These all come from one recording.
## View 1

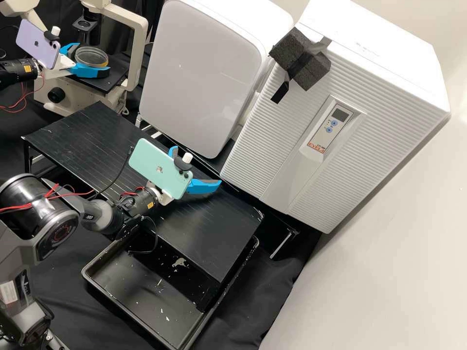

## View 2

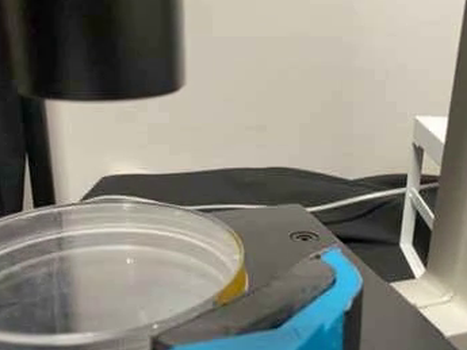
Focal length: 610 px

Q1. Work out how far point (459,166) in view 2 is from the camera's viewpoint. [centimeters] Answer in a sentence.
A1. Point (459,166) in view 2 has a depth from the camera of 21.9 cm.

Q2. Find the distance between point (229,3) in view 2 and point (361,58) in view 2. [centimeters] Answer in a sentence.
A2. The 3D distance between point (229,3) in view 2 and point (361,58) in view 2 comes to 20.4 cm.

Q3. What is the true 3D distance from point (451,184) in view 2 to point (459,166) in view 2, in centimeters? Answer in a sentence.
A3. The 3D distance between point (451,184) in view 2 and point (459,166) in view 2 comes to 0.8 cm.

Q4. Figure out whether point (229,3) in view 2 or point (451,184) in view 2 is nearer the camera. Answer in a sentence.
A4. In the comparison between point (451,184) in view 2 and point (229,3) in view 2, the closer to the camera is point (451,184) in view 2.

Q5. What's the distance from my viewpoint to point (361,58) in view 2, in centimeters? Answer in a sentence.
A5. Seen from the camera, point (361,58) in view 2 lies at a depth of 89.1 cm.

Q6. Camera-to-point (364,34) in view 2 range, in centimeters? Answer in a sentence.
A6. Relative to the camera, point (364,34) in view 2 sits at a depth of 88.0 cm.

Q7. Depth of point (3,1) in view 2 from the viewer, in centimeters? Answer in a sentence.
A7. From where the picture was taken, point (3,1) in view 2 is about 13.0 cm away.

